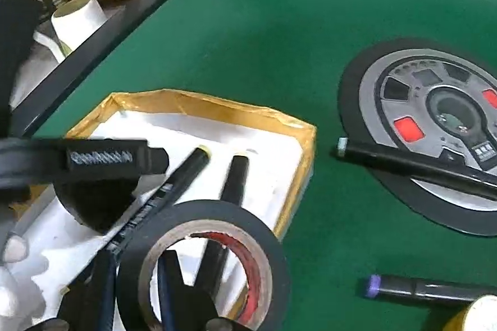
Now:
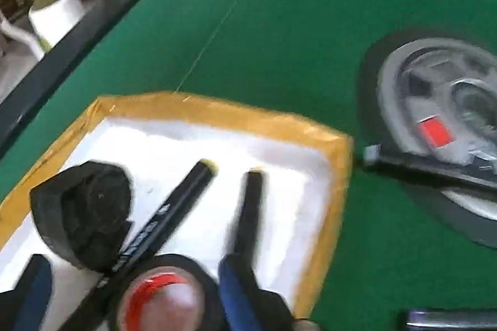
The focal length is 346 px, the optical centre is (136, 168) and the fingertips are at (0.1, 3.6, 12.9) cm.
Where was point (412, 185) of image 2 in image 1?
[381, 173]
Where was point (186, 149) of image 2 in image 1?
[184, 137]
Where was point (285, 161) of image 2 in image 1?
[263, 147]
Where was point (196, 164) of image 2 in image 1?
[194, 150]
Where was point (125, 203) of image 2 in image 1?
[131, 181]
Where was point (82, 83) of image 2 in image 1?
[98, 82]
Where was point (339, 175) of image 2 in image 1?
[304, 157]
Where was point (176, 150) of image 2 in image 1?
[175, 137]
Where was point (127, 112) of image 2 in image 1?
[136, 106]
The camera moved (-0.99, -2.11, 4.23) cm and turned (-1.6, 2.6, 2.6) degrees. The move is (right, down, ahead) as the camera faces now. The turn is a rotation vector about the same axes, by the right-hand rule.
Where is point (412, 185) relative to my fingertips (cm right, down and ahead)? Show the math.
In image 1: (381, 173)
Lens distortion: too large to triangulate
Depth: about 17.0 cm
Right of the camera: about 17.8 cm
Down from the camera: about 1.1 cm
From the fingertips = (right, down, depth) - fingertips = (17.8, 1.1, 17.0) - (0.1, 3.6, 12.9) = (17.7, -2.5, 4.1) cm
Between the fingers? no
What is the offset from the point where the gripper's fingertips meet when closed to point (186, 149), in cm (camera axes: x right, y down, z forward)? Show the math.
In image 1: (184, 137)
Lens distortion: small
Corrected for the turn = (184, 137) rotated by (1.6, -2.6, -2.6) degrees = (167, 126)
Disparity in y = 126 - 149 = -23 px
Pixels from centre = 126 - 168 = -42 px
Depth = (focal length * move down - pixels from centre * move ahead) / disparity = (346 * (-2.11) - (-42) * 4.23) / (-23) = (-730.06 - (-177.66)) / (-23) = -552.4 / (-23) = 24.0 cm
Right of the camera = (x - centre x) * depth / focal length = (186 - 136) * 24.0 / 346 = 3.5 cm
Down from the camera = (y - centre y) * depth / focal length = (149 - 168) * 24.0 / 346 = -1.3 cm
From the fingertips = (right, down, depth) - fingertips = (3.5, -1.3, 24.0) - (0.1, 3.6, 12.9) = (3.4, -4.9, 11.1) cm
Between the fingers? no
